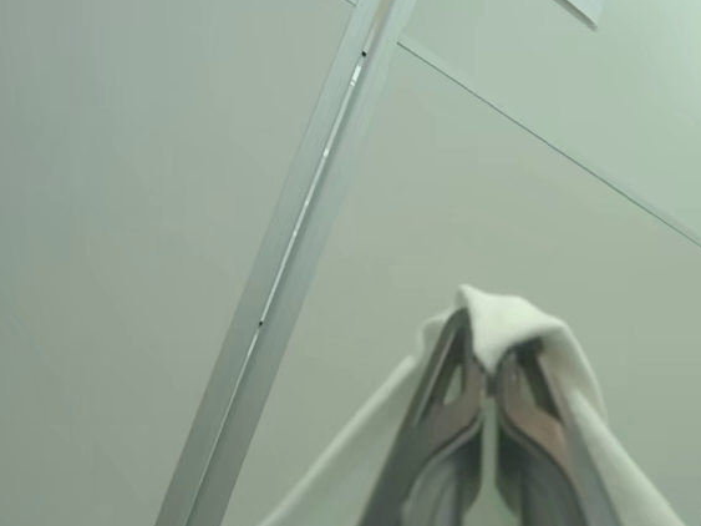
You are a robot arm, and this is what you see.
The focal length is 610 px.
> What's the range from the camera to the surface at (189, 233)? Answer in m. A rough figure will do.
Close to 0.76 meters.
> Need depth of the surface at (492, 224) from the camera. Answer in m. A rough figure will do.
About 0.95 meters.
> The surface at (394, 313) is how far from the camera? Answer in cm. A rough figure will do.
88 centimeters, roughly.
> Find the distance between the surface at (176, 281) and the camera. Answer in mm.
Depth: 755 millimeters.
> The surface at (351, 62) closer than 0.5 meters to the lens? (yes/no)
No.
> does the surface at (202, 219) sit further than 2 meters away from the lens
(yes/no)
No.
